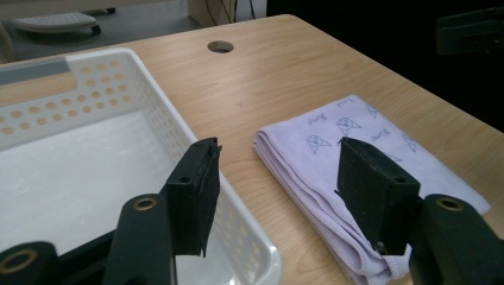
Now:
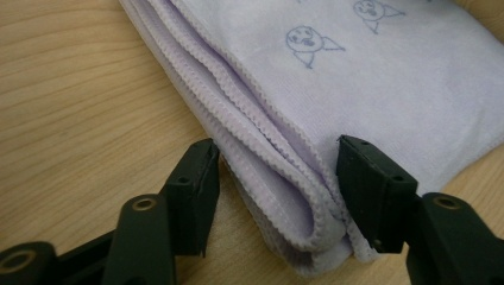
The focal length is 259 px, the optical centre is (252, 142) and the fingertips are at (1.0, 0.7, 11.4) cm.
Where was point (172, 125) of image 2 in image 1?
[293, 220]
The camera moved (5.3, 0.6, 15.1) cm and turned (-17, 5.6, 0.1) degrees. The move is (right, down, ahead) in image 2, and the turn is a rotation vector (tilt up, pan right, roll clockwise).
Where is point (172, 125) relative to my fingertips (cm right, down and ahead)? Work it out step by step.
In image 1: (293, 220)
Lens distortion: small
With the camera's turn undone = (293, 220) rotated by (17, -5.6, -0.1) degrees = (266, 140)
Disparity in x = 266 - 172 = 94 px
Pixels from centre = 266 - 252 = 14 px
Depth = (focal length * move right - pixels from centre * move ahead) / disparity = (259 * 5.3 - 14 * 15.1) / 94 = (1372.7 - 211.4) / 94 = 1161.3 / 94 = 12.4 cm
Right of the camera = (x - centre x) * depth / focal length = (172 - 252) * 12.4 / 259 = -3.8 cm
Down from the camera = (y - centre y) * depth / focal length = (125 - 142) * 12.4 / 259 = -0.8 cm
Offset = (right, down, depth) - fingertips = (-3.8, -0.8, 12.4) - (1.0, 0.7, 11.4) = (-4.8, -1.5, 1.0) cm
Between the fingers? maybe
